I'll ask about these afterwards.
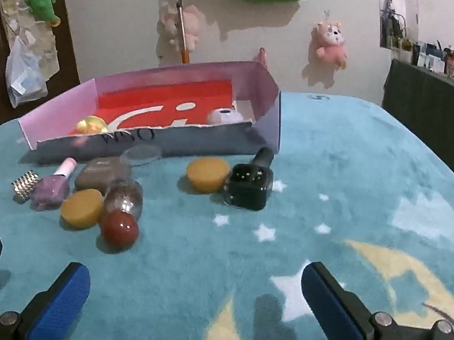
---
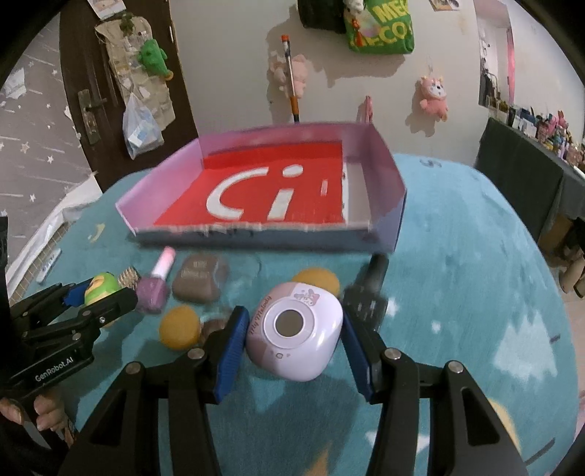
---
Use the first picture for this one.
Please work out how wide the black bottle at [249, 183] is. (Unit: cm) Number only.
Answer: 3.5
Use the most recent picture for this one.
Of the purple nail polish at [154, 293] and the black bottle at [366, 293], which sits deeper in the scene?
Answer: purple nail polish
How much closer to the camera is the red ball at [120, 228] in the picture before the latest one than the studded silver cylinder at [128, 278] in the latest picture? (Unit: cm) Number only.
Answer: 2.7
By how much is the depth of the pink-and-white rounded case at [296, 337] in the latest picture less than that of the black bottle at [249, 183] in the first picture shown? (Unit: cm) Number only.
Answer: 9.0
